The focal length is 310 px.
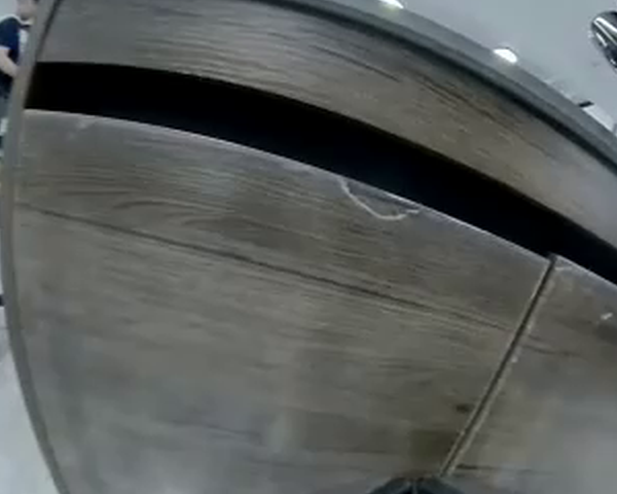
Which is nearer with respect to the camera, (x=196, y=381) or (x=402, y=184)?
(x=402, y=184)

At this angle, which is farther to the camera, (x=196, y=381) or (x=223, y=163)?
(x=196, y=381)

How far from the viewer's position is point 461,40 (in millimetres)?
147

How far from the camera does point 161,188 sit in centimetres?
18.4

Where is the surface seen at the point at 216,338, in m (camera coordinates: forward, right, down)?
(0.196, -0.060, 0.055)

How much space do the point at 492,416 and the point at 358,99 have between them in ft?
0.790

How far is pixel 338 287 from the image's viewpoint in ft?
0.604

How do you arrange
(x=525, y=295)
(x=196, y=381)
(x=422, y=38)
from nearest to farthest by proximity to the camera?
1. (x=422, y=38)
2. (x=525, y=295)
3. (x=196, y=381)

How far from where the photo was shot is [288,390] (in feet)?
0.650

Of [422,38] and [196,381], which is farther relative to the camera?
[196,381]

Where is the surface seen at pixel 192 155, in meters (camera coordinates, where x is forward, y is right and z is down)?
(0.180, -0.064, -0.051)

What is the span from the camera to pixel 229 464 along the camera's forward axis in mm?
215

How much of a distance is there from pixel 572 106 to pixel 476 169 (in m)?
0.076

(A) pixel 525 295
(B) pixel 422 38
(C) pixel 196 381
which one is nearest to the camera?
(B) pixel 422 38

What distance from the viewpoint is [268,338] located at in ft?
0.634

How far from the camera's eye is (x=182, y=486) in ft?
0.739

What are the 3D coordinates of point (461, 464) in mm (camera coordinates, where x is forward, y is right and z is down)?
(198, 123, 183)

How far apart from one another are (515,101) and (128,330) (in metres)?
0.275

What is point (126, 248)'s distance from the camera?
0.192 m

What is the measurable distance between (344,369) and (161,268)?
5.11 inches

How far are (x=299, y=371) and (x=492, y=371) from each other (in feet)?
0.457

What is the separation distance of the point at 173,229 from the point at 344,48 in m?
0.134

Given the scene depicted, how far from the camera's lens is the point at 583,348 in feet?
0.562
